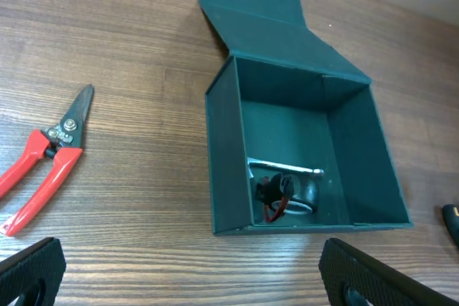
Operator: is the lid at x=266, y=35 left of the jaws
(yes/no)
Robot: No
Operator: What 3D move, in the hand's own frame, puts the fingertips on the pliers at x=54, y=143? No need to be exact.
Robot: The TCP reaches the pliers at x=54, y=143 after a tool-frame translation of 0.14 m to the left, 0.04 m down and 0.18 m forward.
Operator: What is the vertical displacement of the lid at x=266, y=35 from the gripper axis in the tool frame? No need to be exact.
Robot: Just 0.05 m up.
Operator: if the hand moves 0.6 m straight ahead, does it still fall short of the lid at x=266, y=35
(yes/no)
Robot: No
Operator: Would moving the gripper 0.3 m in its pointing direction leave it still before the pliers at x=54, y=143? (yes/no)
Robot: No
